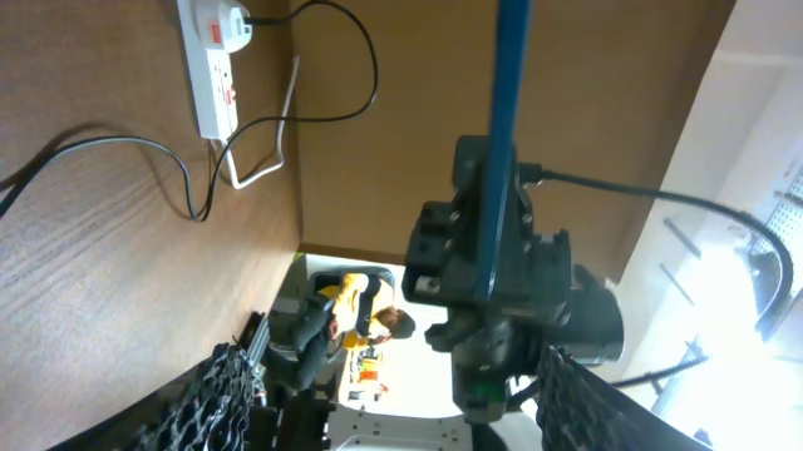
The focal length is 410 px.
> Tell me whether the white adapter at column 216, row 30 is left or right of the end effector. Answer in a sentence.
Measured against the claw, the white adapter at column 216, row 30 lies left.
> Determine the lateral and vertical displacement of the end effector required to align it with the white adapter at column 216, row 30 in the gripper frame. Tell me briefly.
It's 18.7 centimetres to the left and 7.0 centimetres up.
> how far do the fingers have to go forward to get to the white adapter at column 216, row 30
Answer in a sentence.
The approach-axis offset between the TCP and the white adapter at column 216, row 30 is 38.1 centimetres.
